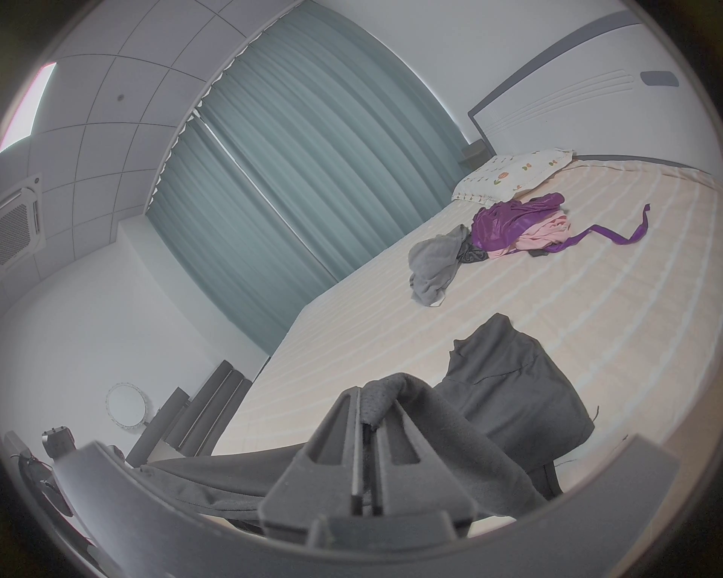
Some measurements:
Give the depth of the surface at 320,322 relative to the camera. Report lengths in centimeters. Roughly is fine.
108 cm.
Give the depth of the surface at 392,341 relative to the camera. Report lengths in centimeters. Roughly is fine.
52 cm.
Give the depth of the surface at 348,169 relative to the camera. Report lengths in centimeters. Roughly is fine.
147 cm.
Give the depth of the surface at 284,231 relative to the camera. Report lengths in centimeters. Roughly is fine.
176 cm.
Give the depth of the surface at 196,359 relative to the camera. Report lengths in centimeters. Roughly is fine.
192 cm.
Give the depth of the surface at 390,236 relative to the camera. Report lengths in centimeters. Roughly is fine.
170 cm.
